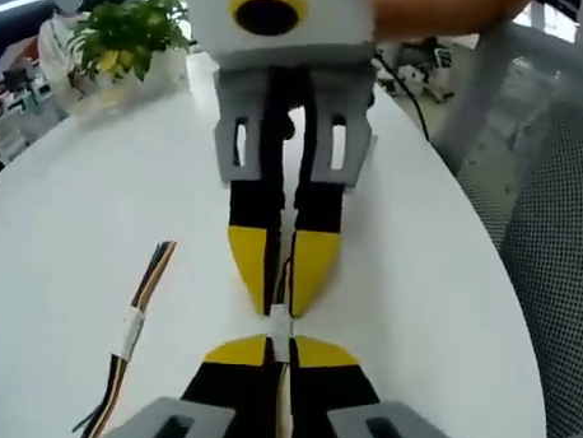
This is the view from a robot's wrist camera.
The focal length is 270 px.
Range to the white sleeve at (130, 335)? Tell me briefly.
I'd estimate 5.0 inches.
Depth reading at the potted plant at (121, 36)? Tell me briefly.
The potted plant at (121, 36) sits about 16.6 inches away.
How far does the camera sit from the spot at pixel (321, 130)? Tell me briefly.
About 4.8 inches from the camera.
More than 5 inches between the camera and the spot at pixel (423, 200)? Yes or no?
yes
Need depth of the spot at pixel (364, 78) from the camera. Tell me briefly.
Looks like 4.5 inches.
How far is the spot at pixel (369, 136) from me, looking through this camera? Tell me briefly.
That's 4.7 inches.
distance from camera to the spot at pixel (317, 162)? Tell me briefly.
4.8 inches, roughly.
